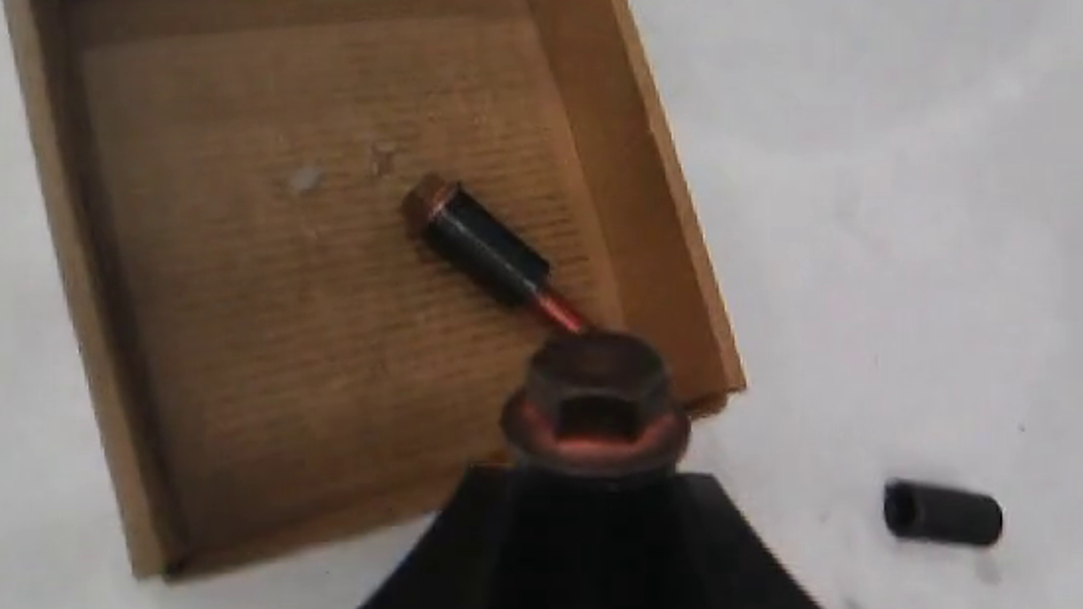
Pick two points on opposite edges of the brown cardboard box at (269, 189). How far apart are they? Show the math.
Real span ≈ 15.5 cm
Edges: (56, 242), (654, 94)
Span in pixels = sqrt((654 - 56)^2 + (242 - 94)^2) = 616 px
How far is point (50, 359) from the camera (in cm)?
23.9
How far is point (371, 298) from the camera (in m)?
0.27
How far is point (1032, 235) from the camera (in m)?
0.38
